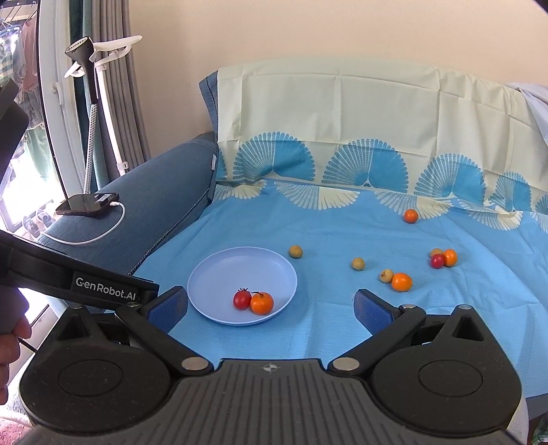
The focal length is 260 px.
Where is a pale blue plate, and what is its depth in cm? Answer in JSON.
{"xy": [219, 274], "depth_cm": 48.2}
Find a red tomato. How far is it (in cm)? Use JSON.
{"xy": [242, 299], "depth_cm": 40.7}
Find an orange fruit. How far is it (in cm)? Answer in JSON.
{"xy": [261, 302], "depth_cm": 39.4}
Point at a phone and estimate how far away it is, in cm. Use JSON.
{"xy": [88, 203], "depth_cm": 42.0}
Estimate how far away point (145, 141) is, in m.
1.063
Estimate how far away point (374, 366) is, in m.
0.058
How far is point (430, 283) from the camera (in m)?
0.420
